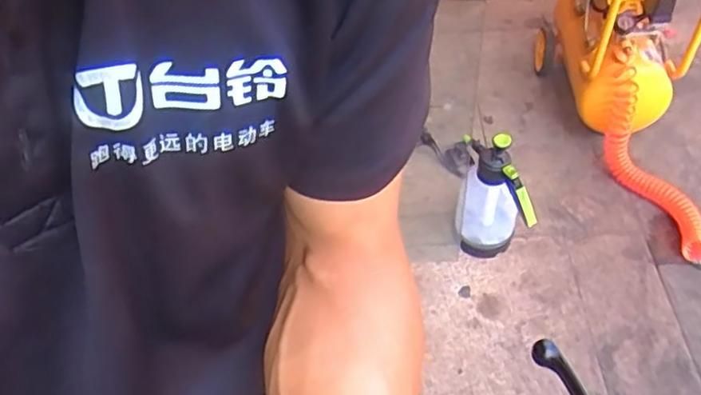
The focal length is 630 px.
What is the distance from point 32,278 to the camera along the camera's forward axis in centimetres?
26.6

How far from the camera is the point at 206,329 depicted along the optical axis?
0.383 meters

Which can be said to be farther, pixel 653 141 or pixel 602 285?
pixel 653 141

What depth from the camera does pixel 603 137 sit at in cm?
158.0

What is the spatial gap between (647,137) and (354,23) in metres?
1.672

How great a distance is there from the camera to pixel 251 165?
27.7 centimetres

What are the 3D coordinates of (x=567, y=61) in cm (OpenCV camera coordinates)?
(57.2, -35.9, 166.2)

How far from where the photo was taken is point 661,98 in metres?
1.499

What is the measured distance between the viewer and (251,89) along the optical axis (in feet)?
0.814

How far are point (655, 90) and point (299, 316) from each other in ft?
4.680

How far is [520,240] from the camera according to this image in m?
1.515

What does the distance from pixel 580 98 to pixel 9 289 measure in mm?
1485

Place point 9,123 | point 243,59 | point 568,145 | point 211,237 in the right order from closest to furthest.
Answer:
point 9,123 < point 243,59 < point 211,237 < point 568,145

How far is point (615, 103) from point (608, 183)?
7.99 inches

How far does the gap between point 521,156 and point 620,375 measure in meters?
0.638

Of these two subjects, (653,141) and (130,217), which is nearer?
(130,217)

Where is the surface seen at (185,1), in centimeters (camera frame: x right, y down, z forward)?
(-5.7, -6.8, 21.9)

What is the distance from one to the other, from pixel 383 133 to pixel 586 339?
3.943 ft

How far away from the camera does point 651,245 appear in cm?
147.5

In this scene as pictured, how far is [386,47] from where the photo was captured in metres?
0.269

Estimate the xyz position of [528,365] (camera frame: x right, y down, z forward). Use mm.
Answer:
(366, 346, 1296)

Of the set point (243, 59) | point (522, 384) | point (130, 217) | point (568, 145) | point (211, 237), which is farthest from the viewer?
point (568, 145)

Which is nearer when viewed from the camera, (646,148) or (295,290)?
(295,290)
